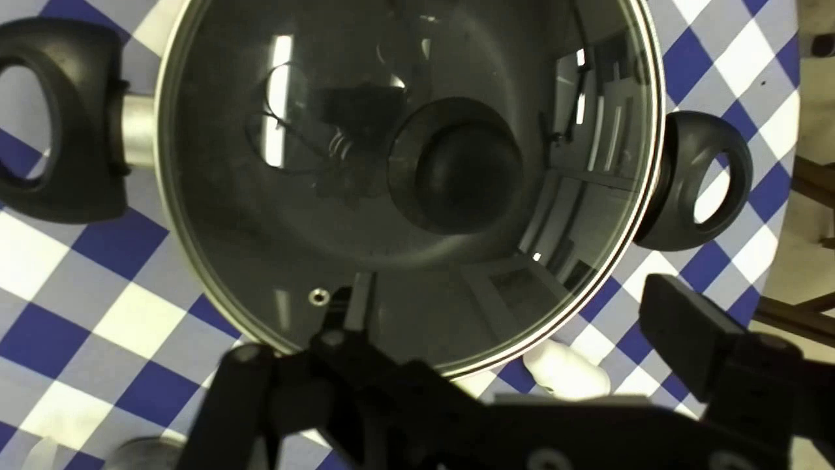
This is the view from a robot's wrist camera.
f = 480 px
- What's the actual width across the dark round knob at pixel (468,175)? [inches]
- 1.7 inches.
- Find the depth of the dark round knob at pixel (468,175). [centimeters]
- 18.6 centimeters.
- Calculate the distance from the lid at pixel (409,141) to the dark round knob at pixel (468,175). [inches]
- 1.1 inches.
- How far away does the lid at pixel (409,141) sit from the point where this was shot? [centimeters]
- 19.2 centimeters.
